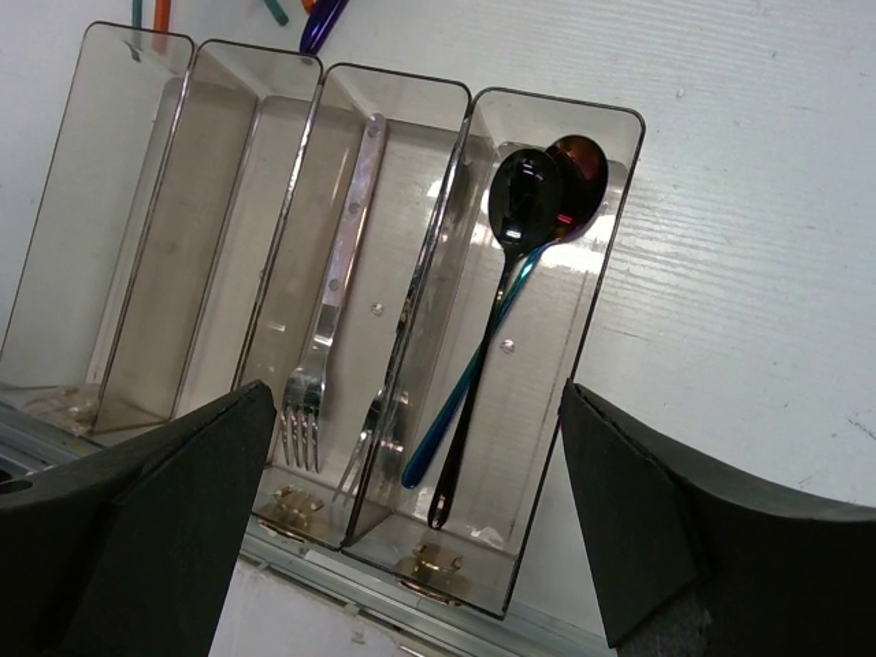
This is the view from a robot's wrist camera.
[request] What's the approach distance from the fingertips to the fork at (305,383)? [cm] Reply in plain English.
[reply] Projected onto the approach axis, the distance from the fingertips to the fork at (305,383) comes to 9.1 cm.
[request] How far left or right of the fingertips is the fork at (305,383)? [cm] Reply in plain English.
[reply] The lateral move that lines the hand up with the fork at (305,383) is 7.0 cm left.
